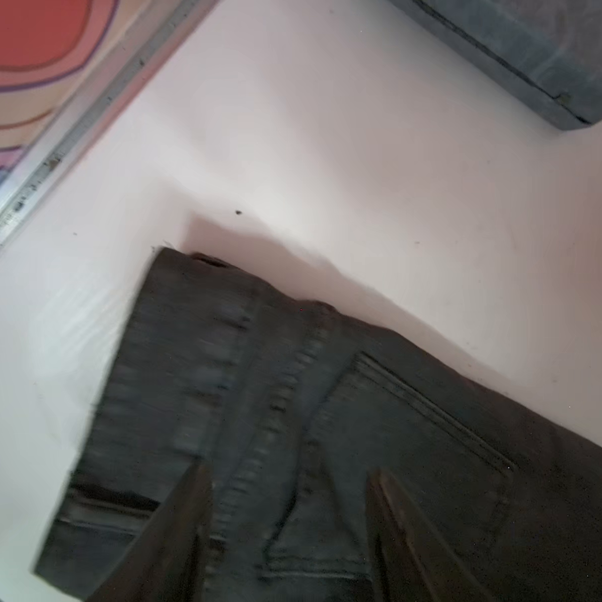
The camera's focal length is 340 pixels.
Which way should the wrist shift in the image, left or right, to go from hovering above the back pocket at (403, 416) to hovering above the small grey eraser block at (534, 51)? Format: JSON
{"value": "right"}
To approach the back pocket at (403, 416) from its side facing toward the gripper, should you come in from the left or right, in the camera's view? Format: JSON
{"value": "left"}
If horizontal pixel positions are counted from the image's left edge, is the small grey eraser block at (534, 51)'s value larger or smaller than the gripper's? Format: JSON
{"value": "larger"}
